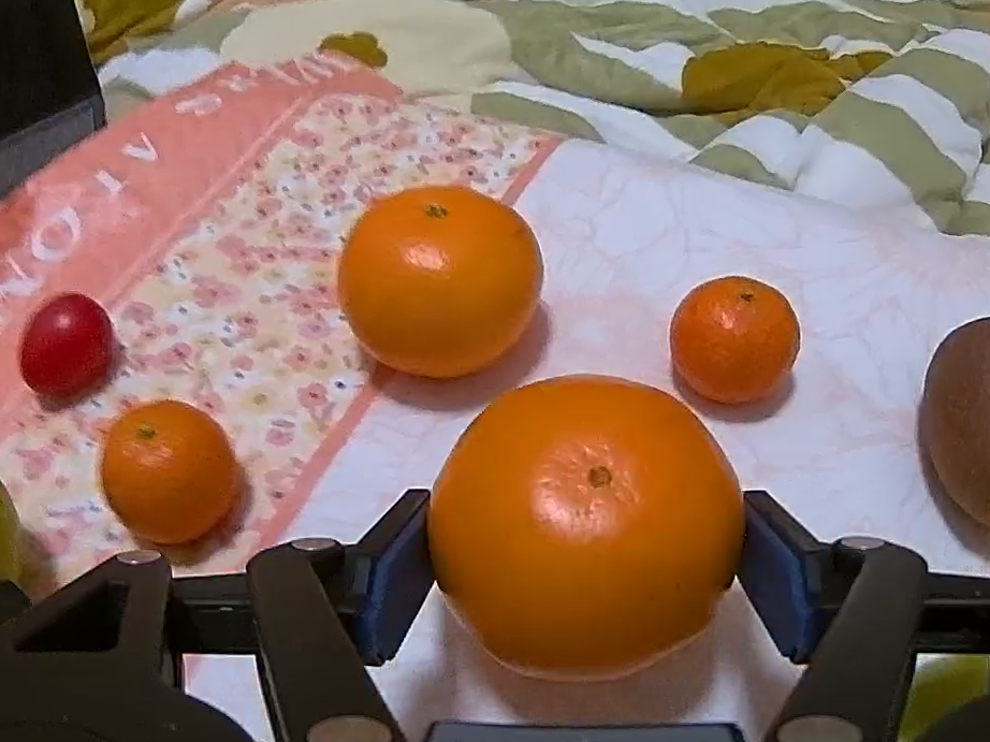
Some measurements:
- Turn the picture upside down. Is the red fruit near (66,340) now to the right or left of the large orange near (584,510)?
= right
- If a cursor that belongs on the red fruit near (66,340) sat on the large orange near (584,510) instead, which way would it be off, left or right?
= right
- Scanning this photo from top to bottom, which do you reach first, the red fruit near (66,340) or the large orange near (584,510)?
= the red fruit
